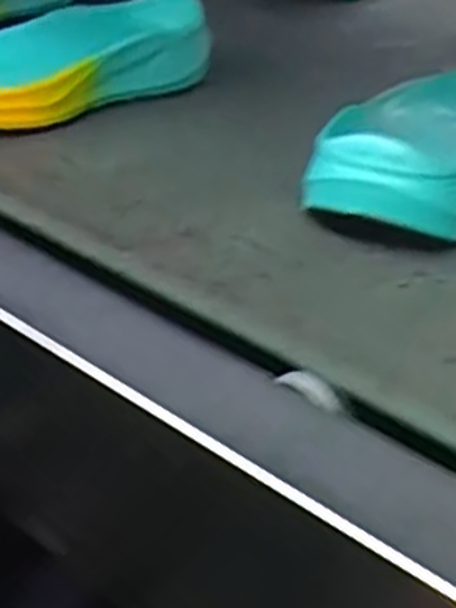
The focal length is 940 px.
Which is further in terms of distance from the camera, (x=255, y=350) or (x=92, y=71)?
(x=92, y=71)

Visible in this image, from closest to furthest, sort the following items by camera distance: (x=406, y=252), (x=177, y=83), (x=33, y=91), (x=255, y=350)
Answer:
(x=255, y=350)
(x=406, y=252)
(x=33, y=91)
(x=177, y=83)

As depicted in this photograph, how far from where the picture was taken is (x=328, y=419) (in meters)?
0.29

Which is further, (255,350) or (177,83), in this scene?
(177,83)

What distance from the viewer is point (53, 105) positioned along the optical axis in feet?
1.67

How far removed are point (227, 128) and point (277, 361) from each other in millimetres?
244

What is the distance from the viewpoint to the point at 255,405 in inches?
11.53

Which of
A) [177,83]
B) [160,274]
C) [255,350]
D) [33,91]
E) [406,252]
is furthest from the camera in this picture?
[177,83]

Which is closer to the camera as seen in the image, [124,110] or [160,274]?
[160,274]

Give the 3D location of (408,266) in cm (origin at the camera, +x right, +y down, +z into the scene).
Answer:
(7.4, -1.5, 39.1)

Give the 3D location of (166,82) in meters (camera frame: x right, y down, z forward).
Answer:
(-0.035, -0.125, 0.574)

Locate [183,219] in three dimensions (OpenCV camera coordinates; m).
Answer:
(-0.019, -0.035, 0.420)

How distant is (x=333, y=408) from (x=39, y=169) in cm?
21.6

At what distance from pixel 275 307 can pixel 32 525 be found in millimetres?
383

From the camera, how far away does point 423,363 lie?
0.32 metres

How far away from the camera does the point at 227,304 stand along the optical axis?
352 mm

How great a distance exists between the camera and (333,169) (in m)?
0.39

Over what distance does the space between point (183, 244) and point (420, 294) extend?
0.321ft

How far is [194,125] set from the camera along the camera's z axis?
0.54m

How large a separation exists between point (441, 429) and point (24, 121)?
0.30 m

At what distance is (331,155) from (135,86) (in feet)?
0.63

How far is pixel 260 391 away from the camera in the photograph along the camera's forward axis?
303 millimetres

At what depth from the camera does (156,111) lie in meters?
0.55
